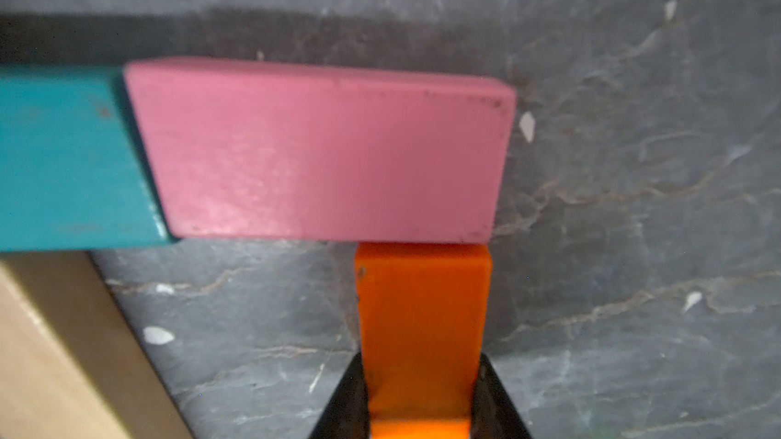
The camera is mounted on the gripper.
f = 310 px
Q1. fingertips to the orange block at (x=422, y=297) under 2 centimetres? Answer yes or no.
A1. No.

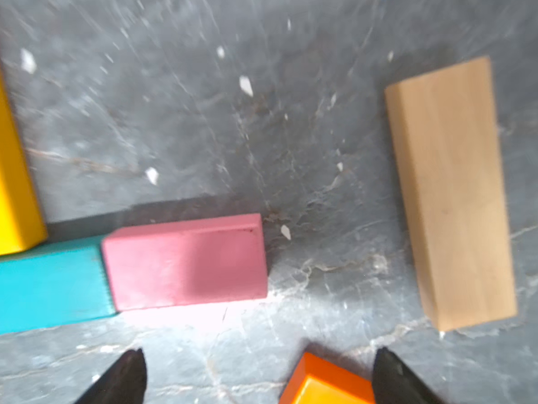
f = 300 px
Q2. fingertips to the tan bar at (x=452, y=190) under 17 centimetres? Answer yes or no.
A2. Yes.

